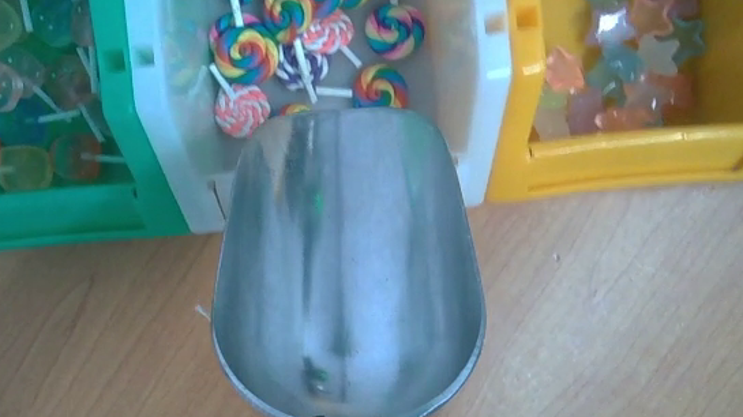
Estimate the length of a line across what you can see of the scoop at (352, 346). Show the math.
Real size ≈ 5.8 cm
Endpoints: (216, 346), (481, 346)
Apparent size = 481 - 216 = 265 px
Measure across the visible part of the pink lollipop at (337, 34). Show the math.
Real size ≈ 1.9 cm
Endpoints: (330, 54), (345, 13)
Apparent size = sqrt((345 - 330)^2 + (54 - 13)^2) = 44 px
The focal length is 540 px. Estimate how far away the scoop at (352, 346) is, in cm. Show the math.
Distance = focal length * real size / apparent size = 540 * 5.8 / 265 = 11.8 cm
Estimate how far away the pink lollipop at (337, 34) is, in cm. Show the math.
Distance = focal length * real size / apparent size = 540 * 1.9 / 44 = 23.3 cm
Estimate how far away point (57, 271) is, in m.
0.247
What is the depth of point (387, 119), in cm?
14.1
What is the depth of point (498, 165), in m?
0.199
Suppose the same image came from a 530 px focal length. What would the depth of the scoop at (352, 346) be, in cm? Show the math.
Distance = focal length * real size / apparent size = 530 * 5.8 / 265 = 11.6 cm
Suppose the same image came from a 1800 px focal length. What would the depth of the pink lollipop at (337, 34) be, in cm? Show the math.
Distance = focal length * real size / apparent size = 1800 * 1.9 / 44 = 77.7 cm
